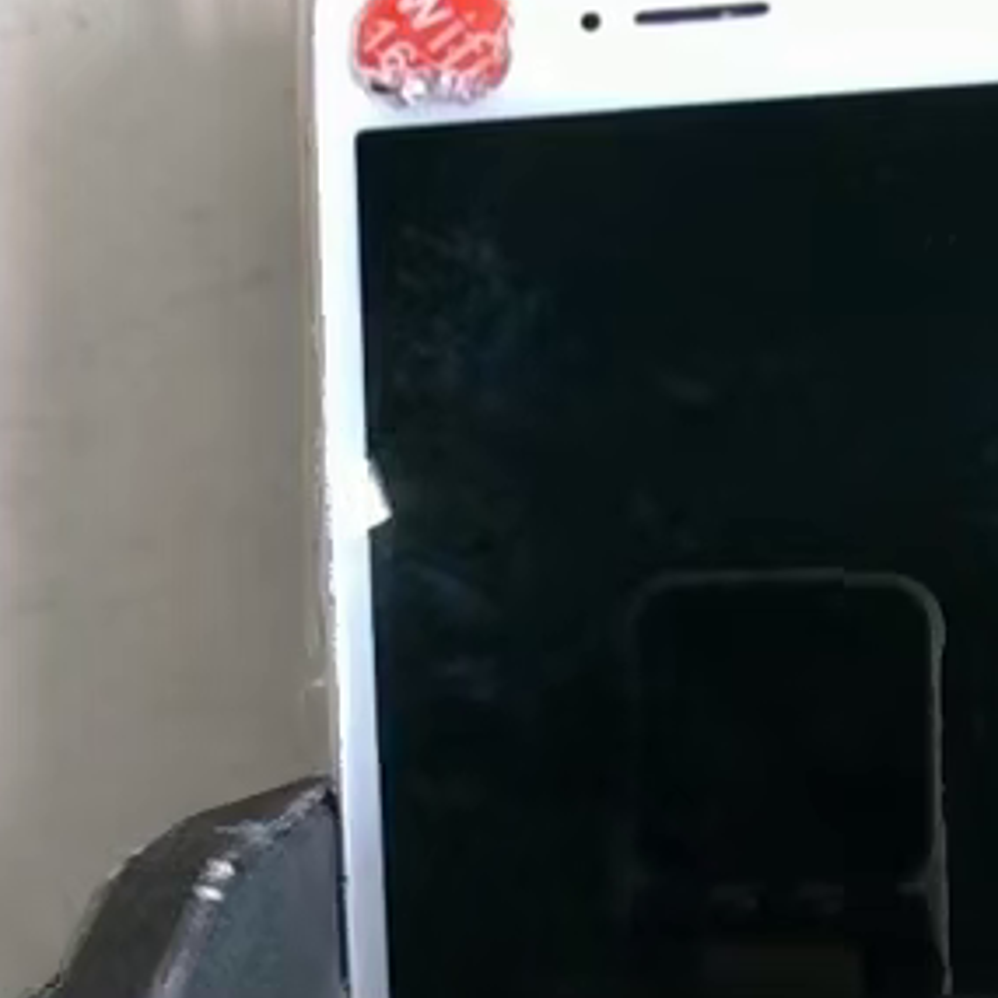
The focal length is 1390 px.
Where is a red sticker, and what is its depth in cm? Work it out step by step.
Location: (435, 26)
Endpoints: (355, 33), (509, 33)
Span in the image = 509 - 355 = 154 px
Actual span: about 1.1 cm
Distance = focal length * actual span / span in the image = 1390 * 1.1 / 154 = 9.9 cm
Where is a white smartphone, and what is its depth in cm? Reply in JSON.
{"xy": [726, 446], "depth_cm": 9.5}
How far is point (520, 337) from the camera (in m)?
0.097
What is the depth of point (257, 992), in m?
0.080
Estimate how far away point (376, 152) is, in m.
0.099
